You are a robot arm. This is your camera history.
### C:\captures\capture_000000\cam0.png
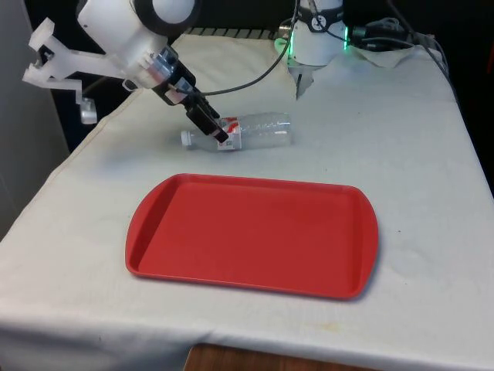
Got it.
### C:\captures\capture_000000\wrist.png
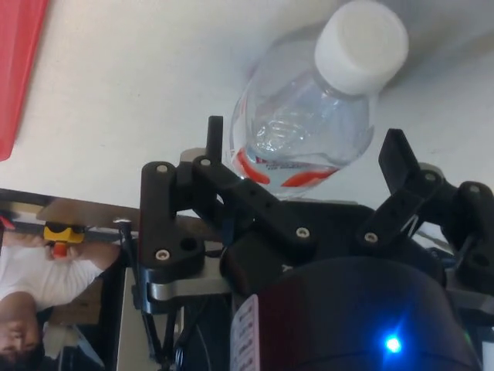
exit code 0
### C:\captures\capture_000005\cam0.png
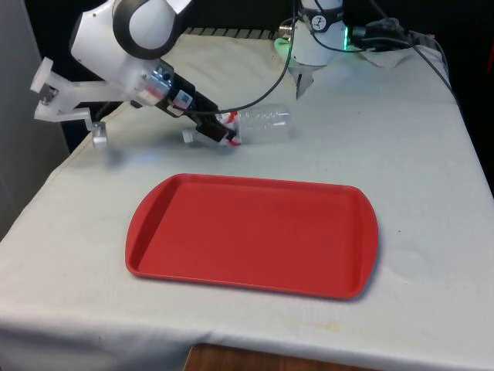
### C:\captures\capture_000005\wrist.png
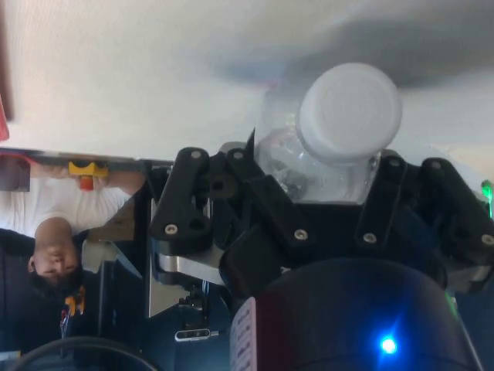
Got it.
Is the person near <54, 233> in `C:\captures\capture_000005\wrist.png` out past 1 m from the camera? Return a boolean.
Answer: true
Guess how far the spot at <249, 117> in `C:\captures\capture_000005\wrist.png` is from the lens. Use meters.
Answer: 0.35 m.
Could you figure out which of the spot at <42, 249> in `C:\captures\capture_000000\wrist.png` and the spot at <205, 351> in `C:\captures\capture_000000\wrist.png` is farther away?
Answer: The spot at <42, 249> in `C:\captures\capture_000000\wrist.png` sits farther back.
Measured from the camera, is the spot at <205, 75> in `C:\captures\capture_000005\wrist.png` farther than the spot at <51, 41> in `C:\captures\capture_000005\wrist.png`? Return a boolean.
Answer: true
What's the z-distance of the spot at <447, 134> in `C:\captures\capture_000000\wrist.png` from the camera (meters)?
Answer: Estimated at 0.34 m.
